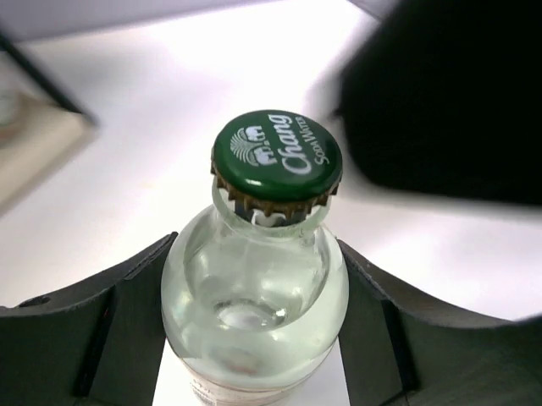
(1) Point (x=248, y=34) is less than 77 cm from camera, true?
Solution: yes
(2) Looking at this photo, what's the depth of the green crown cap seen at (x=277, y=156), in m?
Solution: It's roughly 0.073 m from the lens.
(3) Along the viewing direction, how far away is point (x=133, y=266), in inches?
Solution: I'd say 4.1 in.
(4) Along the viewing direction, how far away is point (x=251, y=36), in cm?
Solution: Its depth is about 52.9 cm.
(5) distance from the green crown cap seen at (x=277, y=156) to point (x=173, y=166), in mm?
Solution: Approximately 307 mm.
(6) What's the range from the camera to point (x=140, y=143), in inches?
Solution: It's about 14.7 in away.
